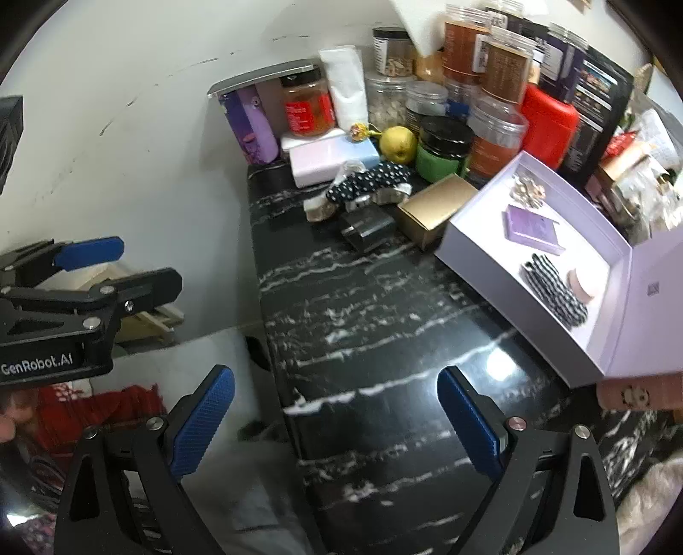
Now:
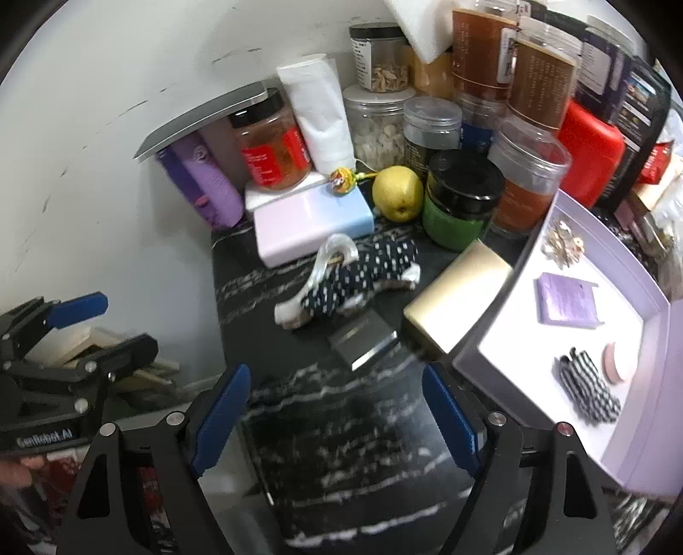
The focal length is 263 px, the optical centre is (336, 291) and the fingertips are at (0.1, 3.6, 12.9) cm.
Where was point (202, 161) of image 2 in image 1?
[256, 107]
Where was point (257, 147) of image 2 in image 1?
[299, 102]
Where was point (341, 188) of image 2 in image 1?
[357, 136]
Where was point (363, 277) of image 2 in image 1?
[371, 178]
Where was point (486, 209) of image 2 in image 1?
[461, 152]
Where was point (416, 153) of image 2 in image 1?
[413, 118]
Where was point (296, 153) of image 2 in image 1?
[326, 111]
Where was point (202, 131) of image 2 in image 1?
[258, 86]
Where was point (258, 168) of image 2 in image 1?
[297, 118]
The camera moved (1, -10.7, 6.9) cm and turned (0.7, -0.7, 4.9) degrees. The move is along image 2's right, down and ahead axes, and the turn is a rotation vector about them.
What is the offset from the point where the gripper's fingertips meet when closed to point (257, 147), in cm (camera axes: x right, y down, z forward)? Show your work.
Match in image 1: (299, 102)
Lens distortion: too large to triangulate
Depth by eye ≈ 22.4 cm
Right of the camera ≈ -7.8 cm
Down from the camera ≈ -14.3 cm
From the fingertips = (right, down, depth) − fingertips = (-7.8, -14.3, 22.4) − (0.1, 3.6, 12.9) = (-7.9, -17.9, 9.5) cm
Would the fingertips close on that exact spot? no
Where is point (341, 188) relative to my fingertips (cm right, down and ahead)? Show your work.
Match in image 1: (357, 136)
Lens distortion: too large to triangulate
Depth by eye ≈ 24.3 cm
Right of the camera ≈ 0.5 cm
Down from the camera ≈ -10.0 cm
From the fingertips = (right, down, depth) − fingertips = (0.5, -10.0, 24.3) − (0.1, 3.6, 12.9) = (0.4, -13.6, 11.4) cm
Would the fingertips close on that exact spot? no
